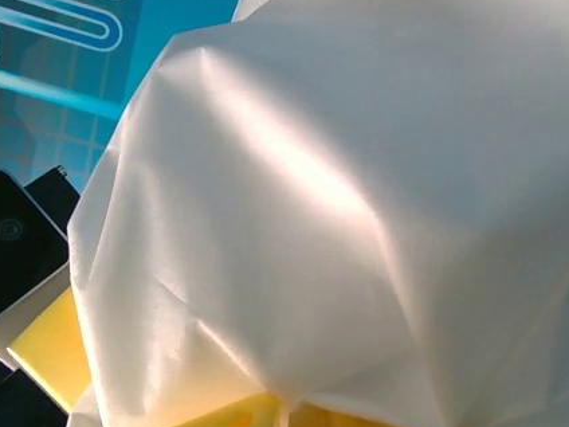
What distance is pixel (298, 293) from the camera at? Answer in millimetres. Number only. 91
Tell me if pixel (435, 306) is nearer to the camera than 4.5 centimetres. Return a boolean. False
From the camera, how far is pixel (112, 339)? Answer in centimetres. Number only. 10.3
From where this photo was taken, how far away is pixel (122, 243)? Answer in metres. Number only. 0.105
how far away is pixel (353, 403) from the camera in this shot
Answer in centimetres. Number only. 8.0
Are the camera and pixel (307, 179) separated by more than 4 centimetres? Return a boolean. True
